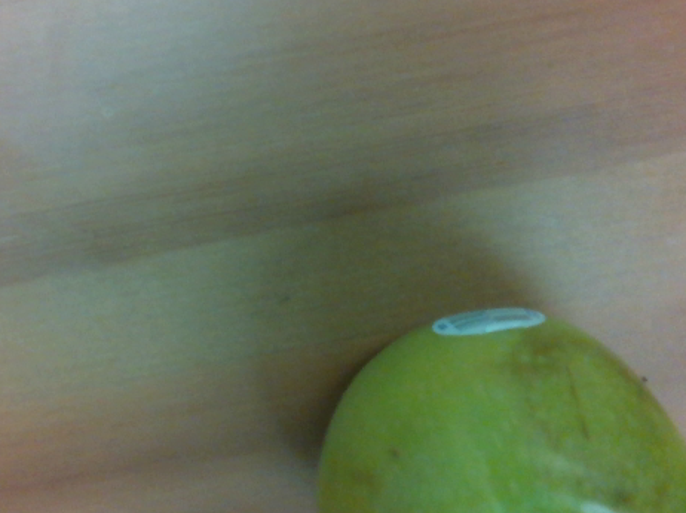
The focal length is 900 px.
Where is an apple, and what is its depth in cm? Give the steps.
Position in the image: (513, 451)
Endpoints: (324, 443), (685, 443)
Span in the image = 685 − 324 = 361 px
Actual span ≈ 5.9 cm
Distance from the camera = focal length × actual span / span in the image = 900 × 5.9 / 361 = 14.7 cm
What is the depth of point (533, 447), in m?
0.136
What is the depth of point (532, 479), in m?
0.135
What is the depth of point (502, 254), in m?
0.183
